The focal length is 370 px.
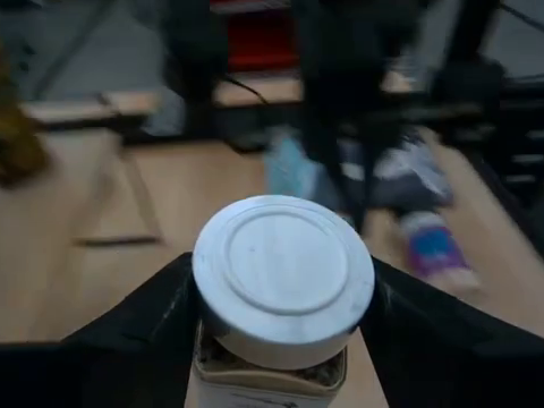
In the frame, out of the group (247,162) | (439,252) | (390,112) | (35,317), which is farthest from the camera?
(247,162)

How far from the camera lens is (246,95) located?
0.608m

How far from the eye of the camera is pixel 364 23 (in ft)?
0.677

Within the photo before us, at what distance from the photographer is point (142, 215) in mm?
440

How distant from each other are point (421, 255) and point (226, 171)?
26.8cm

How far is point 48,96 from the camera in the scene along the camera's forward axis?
2419 millimetres

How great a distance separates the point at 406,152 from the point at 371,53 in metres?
0.310

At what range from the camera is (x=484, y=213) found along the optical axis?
431mm

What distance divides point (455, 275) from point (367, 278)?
0.265 metres

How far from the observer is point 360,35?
0.210m

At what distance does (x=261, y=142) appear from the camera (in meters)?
0.300

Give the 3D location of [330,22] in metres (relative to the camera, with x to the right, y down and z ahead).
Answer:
(0.032, -0.102, 0.208)

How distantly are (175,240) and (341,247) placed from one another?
34.3cm

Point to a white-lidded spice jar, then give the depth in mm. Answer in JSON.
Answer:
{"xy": [282, 278], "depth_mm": 85}

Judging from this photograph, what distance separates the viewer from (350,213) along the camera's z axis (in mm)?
252

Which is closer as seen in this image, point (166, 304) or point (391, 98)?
point (166, 304)

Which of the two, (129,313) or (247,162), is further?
(247,162)

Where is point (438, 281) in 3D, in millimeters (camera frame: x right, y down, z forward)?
(142, 67, 322)
